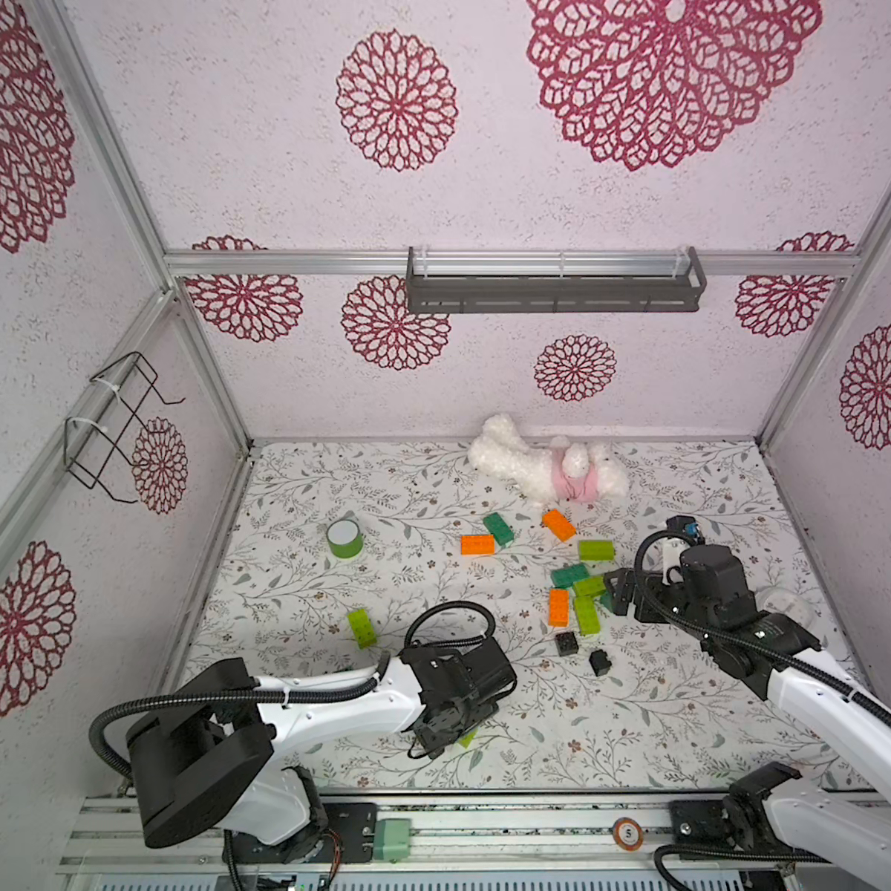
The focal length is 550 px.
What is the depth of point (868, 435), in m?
0.974
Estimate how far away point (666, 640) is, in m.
0.941
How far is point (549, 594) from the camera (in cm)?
98.3
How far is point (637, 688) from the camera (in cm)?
88.7
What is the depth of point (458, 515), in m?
1.110
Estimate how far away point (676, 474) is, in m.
1.184
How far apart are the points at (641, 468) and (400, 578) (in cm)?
56.7
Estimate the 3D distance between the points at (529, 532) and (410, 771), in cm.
47.2
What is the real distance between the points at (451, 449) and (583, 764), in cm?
68.1
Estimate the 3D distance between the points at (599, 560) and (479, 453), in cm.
30.5
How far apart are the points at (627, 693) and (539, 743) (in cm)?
16.5
